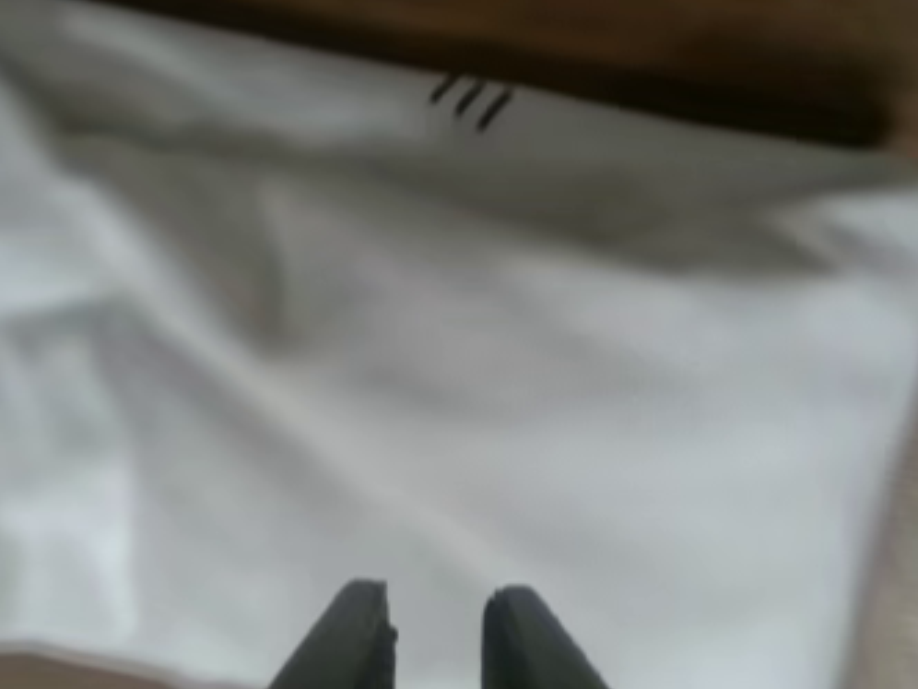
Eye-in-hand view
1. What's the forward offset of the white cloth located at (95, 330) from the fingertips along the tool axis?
85 mm.
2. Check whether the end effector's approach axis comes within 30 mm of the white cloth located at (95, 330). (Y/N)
N.
